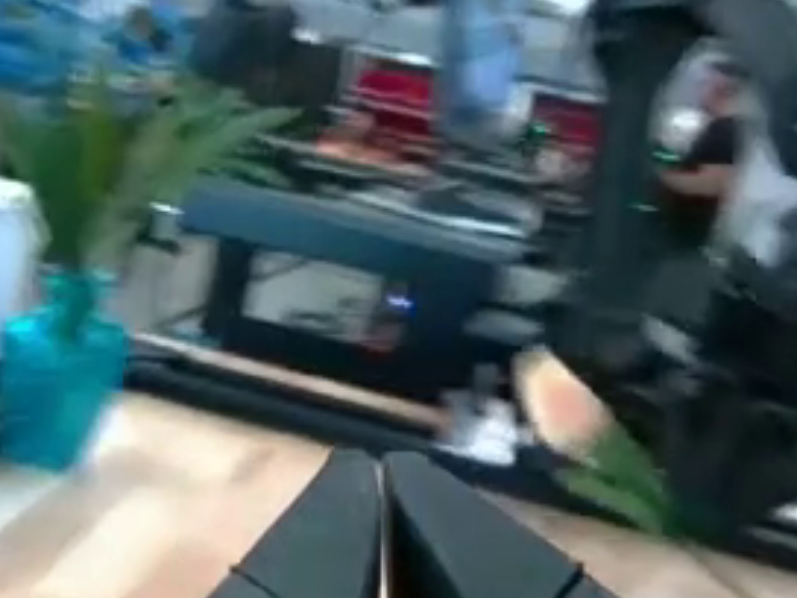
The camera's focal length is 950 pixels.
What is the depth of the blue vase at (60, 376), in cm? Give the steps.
Real size: about 13.3 cm
Edges: (49, 470), (74, 269)
Size in pixels = sqrt((74 - 49)^2 + (470 - 269)^2) = 203 px
Depth = focal length * real size / size in pixels = 950 * 13.3 / 203 = 62.2 cm
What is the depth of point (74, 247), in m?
0.581
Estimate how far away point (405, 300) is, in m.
1.142
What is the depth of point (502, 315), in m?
1.129
